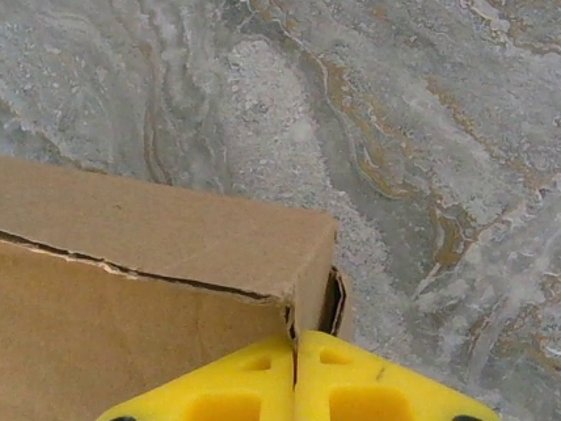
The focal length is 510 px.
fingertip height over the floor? 17.0 centimetres.
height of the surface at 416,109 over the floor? 0.0 centimetres.
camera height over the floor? 26.2 centimetres.
